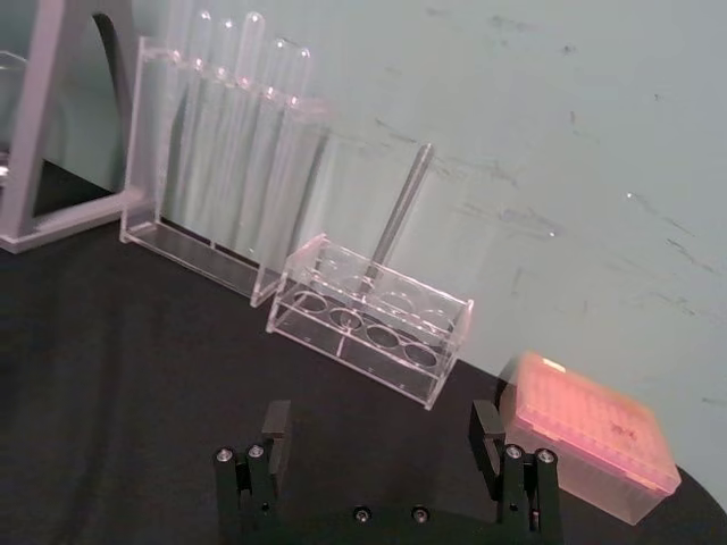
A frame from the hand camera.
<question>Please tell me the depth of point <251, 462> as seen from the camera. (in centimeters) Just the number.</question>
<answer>13.6</answer>
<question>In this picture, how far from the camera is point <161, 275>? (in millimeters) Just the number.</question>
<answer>405</answer>
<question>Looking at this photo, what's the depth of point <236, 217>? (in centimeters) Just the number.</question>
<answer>46.9</answer>
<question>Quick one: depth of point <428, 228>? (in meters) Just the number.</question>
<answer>0.409</answer>
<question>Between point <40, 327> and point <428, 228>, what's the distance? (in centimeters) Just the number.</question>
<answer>31.3</answer>
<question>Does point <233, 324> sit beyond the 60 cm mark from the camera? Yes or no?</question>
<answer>no</answer>
